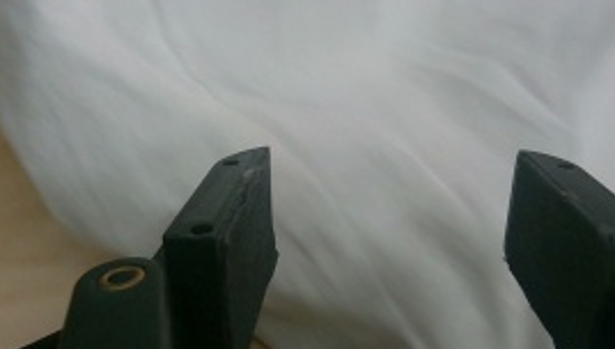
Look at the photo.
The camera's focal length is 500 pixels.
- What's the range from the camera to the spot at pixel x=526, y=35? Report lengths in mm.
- About 243 millimetres.
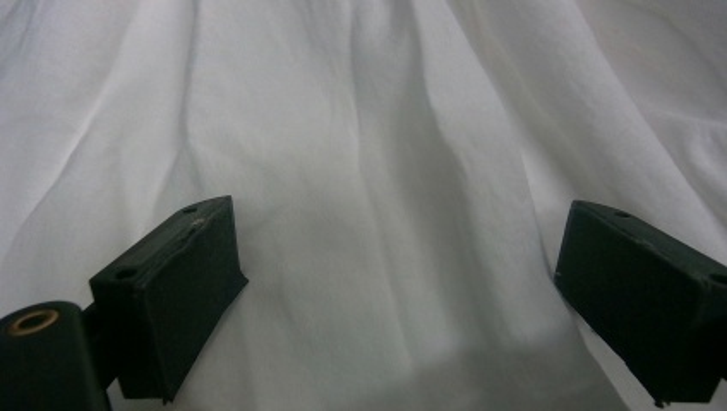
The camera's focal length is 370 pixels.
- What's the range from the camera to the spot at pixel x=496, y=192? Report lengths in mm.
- About 111 millimetres.
